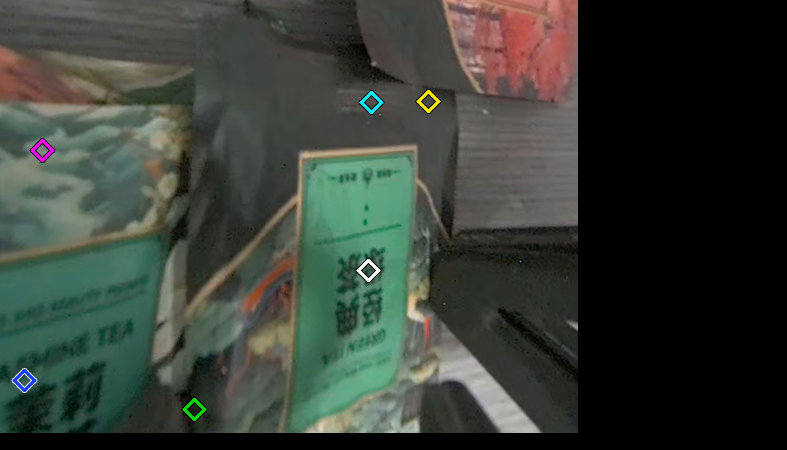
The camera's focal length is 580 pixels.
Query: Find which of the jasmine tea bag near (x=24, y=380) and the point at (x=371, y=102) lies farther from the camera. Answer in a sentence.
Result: The point at (x=371, y=102) lies farther out.
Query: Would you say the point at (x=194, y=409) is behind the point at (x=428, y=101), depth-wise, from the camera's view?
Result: Nope.
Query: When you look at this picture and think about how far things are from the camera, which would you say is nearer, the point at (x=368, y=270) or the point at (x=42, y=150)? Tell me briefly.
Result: Should be the point at (x=42, y=150).
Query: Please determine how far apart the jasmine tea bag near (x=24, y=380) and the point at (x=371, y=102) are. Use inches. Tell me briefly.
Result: Best guess: 2.8 in.
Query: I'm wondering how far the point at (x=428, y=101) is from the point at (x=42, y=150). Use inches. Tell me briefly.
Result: roughly 3.3 in
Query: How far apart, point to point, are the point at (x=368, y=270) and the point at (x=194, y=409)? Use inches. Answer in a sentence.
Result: It comes to 1.5 in.
